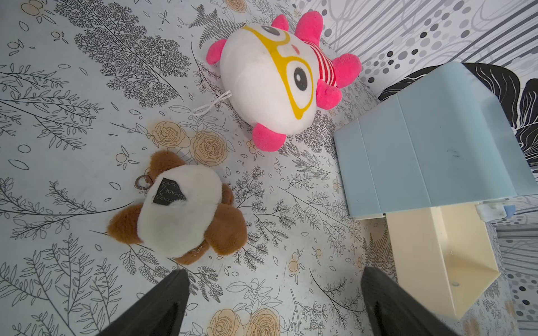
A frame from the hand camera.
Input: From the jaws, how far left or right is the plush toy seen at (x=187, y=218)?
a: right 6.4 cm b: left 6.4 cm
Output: b
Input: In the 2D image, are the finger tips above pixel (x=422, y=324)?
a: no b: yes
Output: b
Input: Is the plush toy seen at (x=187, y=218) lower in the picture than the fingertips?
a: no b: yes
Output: a
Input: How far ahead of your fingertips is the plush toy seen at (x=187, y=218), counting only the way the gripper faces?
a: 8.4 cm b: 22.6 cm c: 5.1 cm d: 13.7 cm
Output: c
